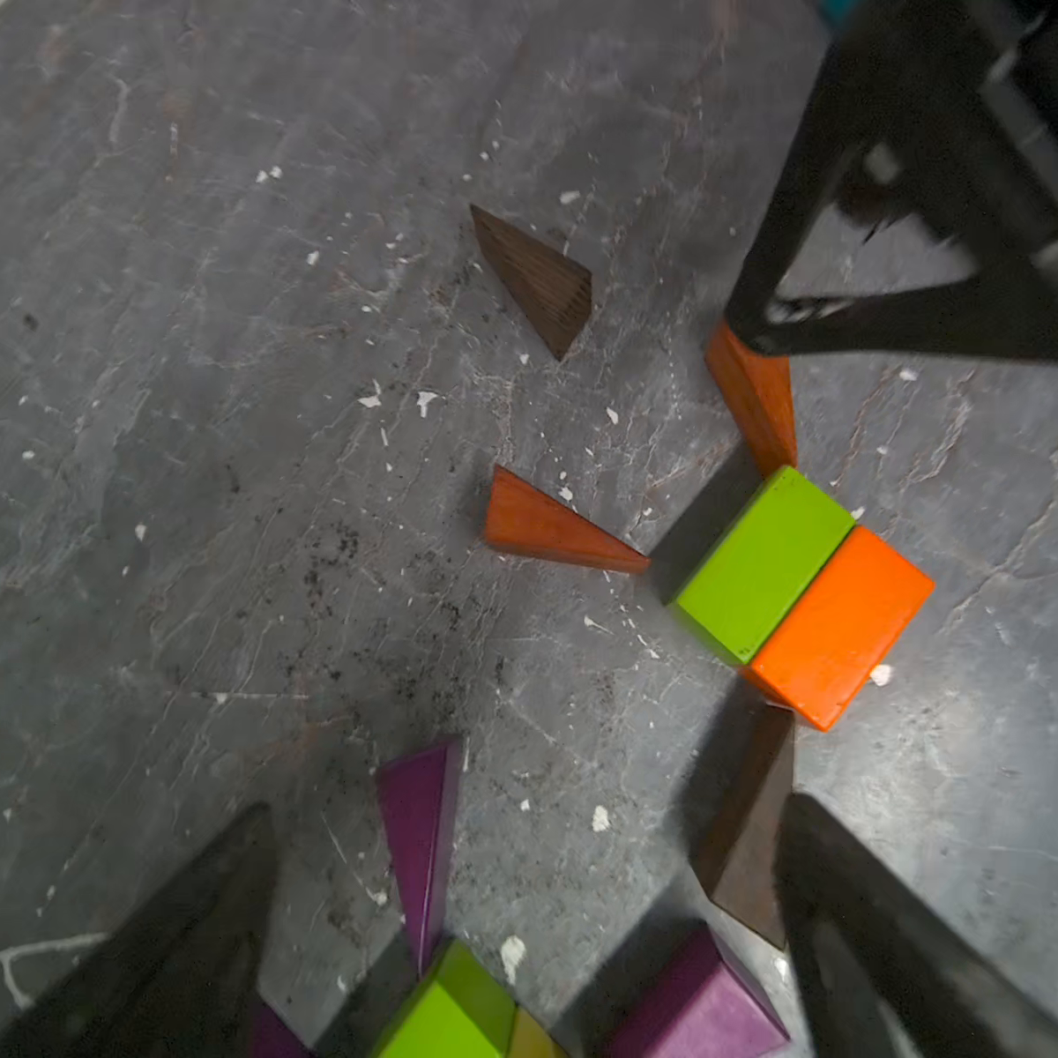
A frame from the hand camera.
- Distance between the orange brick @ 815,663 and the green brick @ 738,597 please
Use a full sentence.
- A straight line from the orange brick @ 815,663 to the green brick @ 738,597 would be 3.0 cm long.
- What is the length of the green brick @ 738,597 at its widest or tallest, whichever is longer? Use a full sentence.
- Lengthwise, the green brick @ 738,597 comes in at around 6.2 cm.
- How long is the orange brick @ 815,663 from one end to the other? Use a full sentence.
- The longest measurement of the orange brick @ 815,663 is around 5.9 cm.
